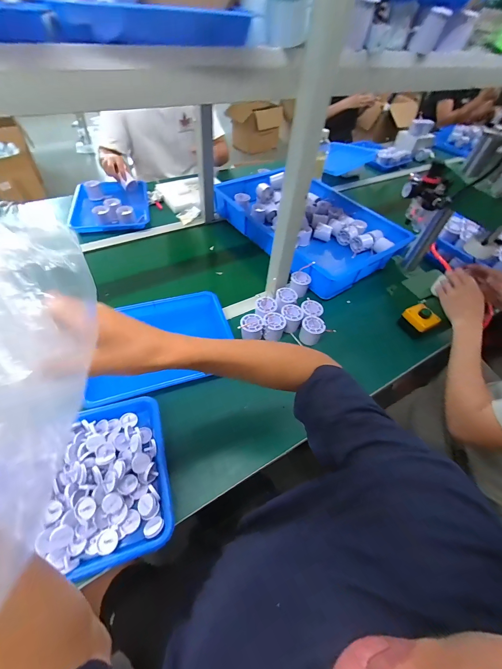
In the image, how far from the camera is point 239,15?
1.151ft

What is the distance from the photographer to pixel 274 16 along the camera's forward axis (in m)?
0.402

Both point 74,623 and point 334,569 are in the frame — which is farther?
point 74,623

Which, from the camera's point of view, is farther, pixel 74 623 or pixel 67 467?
pixel 67 467

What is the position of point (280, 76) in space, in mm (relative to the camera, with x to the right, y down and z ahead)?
(48, -424, 455)

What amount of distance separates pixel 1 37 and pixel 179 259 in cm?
124.1

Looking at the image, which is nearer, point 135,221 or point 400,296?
point 400,296

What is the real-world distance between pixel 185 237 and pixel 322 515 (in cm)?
140.7

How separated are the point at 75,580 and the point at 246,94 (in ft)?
2.652

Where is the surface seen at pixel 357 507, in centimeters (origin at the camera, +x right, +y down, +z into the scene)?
(9.2, 15.0, 24.2)

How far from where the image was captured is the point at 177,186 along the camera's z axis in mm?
1164

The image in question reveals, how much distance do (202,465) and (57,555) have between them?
24.2 centimetres

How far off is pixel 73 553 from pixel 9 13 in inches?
25.77

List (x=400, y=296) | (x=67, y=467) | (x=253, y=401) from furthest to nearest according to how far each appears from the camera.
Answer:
(x=400, y=296) > (x=253, y=401) > (x=67, y=467)

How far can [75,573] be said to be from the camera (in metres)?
0.392

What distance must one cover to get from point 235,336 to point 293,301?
18.3 cm

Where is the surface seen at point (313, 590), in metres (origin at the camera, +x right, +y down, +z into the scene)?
(0.048, 0.198, 0.215)

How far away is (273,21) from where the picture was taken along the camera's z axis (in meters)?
0.405

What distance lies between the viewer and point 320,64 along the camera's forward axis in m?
0.421

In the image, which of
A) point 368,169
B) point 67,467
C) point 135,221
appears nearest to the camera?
point 67,467

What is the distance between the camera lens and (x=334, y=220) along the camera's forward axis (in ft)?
3.386

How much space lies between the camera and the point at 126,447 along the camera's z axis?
500 mm

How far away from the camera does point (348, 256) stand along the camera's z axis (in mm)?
971
